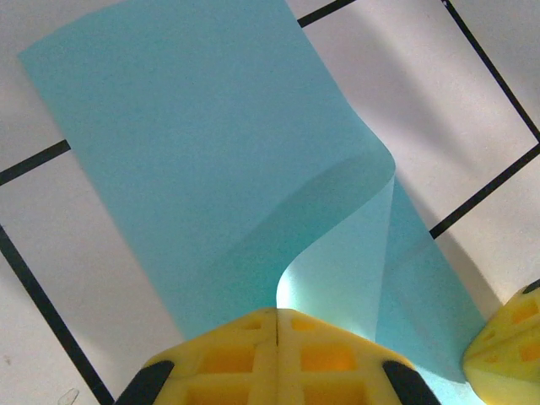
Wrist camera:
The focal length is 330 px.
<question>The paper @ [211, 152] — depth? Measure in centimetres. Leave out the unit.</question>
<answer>12.0</answer>
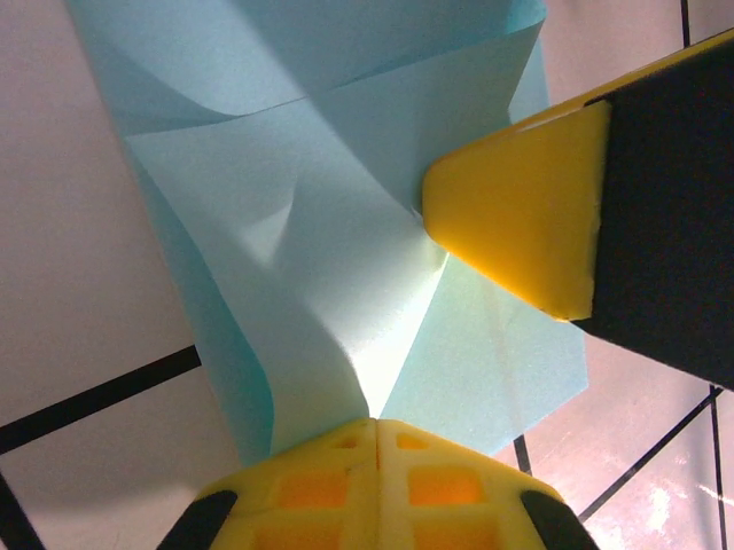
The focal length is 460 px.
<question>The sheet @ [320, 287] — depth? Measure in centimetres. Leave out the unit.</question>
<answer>8.9</answer>
